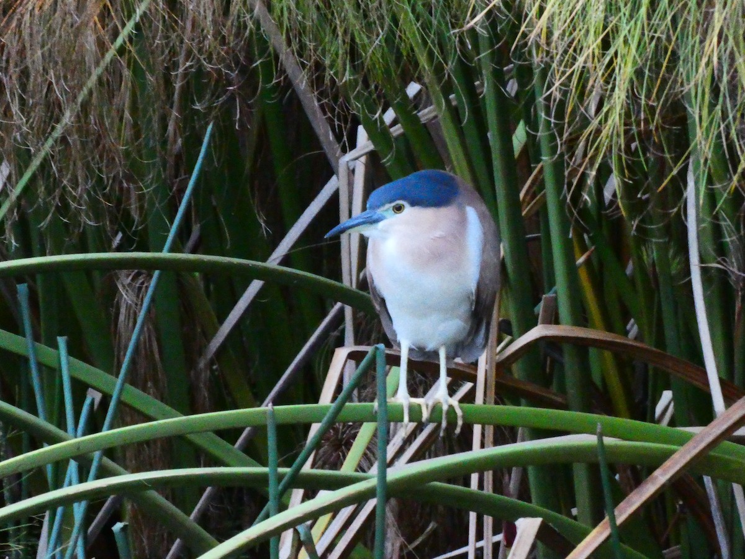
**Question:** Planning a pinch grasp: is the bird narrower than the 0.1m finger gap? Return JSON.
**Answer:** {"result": false}

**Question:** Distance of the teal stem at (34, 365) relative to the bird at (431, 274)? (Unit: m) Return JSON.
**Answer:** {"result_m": 0.59}

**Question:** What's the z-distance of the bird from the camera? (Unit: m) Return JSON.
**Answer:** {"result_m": 1.99}

